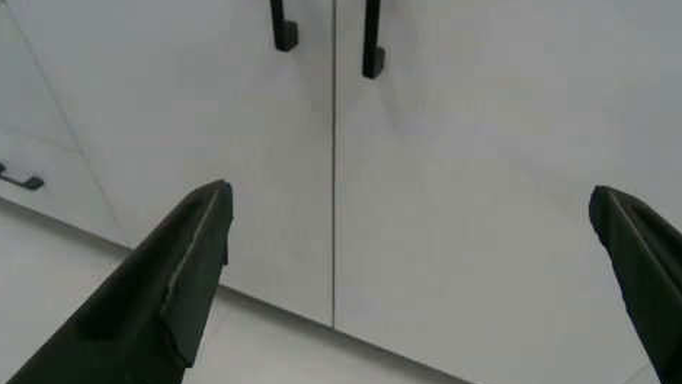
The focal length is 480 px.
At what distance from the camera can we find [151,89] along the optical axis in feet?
1.702

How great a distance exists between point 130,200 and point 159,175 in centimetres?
11.9

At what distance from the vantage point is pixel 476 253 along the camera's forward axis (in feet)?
1.551

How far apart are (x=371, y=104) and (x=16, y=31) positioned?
424 mm

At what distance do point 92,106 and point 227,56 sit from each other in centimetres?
25.1

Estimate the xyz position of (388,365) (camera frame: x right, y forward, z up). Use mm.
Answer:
(81, 786, -295)

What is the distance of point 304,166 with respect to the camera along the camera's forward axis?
497 mm

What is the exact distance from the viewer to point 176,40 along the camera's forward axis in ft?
1.490

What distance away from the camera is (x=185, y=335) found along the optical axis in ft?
0.303

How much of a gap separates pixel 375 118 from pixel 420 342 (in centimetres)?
34.0

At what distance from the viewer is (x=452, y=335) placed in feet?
1.889

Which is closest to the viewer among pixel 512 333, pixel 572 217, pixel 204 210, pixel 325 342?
pixel 204 210

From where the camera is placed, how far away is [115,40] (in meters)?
0.491

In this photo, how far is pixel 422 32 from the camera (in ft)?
1.150

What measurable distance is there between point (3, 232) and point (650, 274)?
1150 millimetres

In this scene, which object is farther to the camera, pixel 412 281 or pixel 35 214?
pixel 35 214

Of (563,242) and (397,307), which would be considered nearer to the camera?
(563,242)

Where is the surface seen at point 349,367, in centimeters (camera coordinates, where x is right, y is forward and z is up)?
(1.5, 78.4, -29.5)

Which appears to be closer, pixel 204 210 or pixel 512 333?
pixel 204 210

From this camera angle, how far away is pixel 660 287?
3.39 inches

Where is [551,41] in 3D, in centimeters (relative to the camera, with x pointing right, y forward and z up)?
(14.2, 31.0, 10.1)

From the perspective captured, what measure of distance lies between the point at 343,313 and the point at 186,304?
583mm

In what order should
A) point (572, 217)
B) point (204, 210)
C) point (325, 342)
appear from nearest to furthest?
point (204, 210)
point (572, 217)
point (325, 342)
